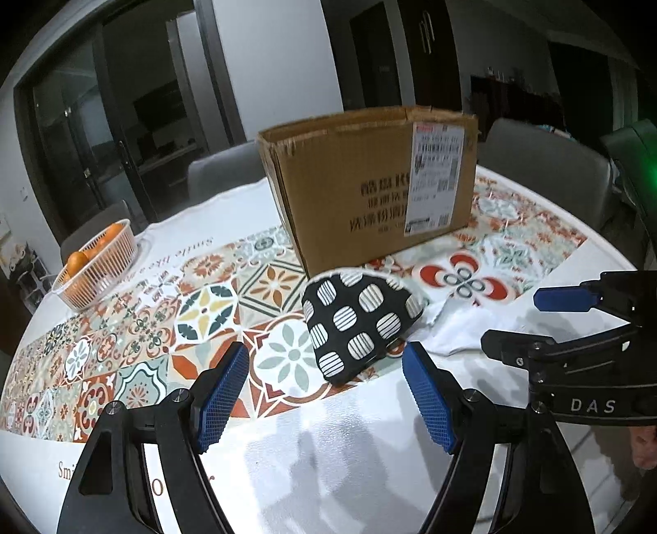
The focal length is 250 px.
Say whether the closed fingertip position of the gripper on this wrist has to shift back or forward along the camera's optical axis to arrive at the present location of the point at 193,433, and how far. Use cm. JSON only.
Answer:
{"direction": "back", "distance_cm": 6.9}

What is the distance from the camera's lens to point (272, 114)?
1.156 m

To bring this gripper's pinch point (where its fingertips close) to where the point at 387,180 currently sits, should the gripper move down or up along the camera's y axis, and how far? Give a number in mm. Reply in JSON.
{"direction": "up", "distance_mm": 128}

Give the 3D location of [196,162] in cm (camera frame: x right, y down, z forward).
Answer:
(-36.6, -33.2, 59.5)

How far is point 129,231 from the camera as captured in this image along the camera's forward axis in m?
0.421

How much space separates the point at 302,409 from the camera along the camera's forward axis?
0.561 feet

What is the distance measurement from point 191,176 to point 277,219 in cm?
39.7

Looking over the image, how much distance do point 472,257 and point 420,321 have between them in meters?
0.122

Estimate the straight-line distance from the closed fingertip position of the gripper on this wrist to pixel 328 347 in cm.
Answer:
5.0

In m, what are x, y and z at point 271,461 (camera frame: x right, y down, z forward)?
(-0.038, 0.128, 0.142)

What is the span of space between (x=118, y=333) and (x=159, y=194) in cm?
336.5

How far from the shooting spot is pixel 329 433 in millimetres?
153

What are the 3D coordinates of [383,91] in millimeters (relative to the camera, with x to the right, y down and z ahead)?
(721, -2316, 2430)

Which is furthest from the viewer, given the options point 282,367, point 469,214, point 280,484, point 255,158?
point 255,158

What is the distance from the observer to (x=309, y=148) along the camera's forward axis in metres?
0.181

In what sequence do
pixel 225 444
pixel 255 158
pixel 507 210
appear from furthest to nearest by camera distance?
pixel 255 158, pixel 507 210, pixel 225 444

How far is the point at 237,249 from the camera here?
36.4 cm

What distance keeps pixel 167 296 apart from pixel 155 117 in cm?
363.7

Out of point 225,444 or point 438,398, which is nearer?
point 438,398

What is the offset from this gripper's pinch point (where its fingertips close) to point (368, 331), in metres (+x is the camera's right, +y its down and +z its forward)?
(0.030, 0.002, 0.042)

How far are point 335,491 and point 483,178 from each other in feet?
1.849

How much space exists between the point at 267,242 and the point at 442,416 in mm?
331

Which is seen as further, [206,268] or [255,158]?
[255,158]

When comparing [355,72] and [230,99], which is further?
[355,72]

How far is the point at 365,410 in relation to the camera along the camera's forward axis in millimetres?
162

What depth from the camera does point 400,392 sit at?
0.547 feet

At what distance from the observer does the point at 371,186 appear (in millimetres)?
220
